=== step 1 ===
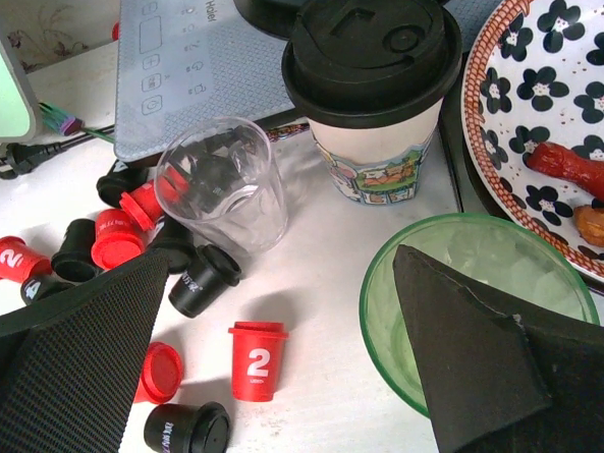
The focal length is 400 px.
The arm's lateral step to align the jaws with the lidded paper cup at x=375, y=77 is 1.8 inches right.
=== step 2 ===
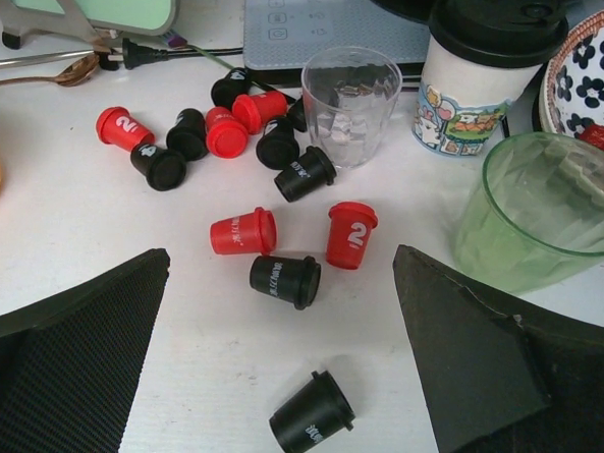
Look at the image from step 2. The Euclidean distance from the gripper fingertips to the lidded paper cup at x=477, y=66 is 8.4 inches.
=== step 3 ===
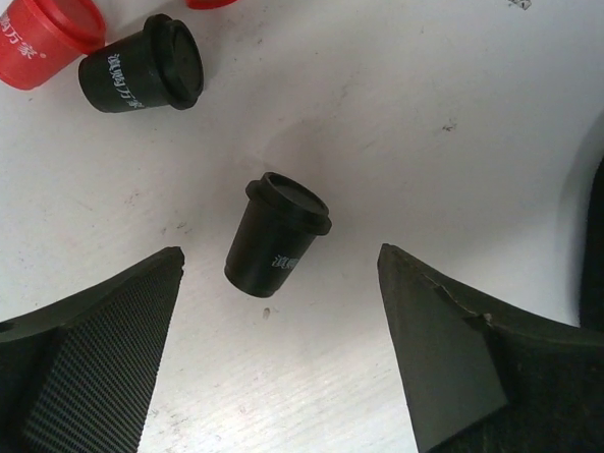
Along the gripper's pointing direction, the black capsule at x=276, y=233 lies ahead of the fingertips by 0.3 inches.
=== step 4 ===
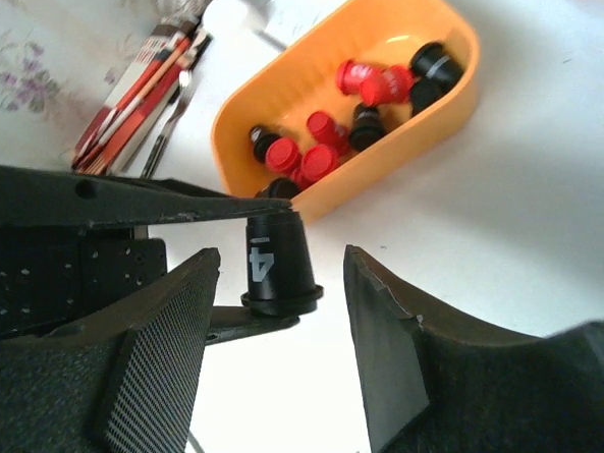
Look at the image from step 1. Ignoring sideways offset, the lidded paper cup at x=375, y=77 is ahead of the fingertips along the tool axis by 2.9 inches.
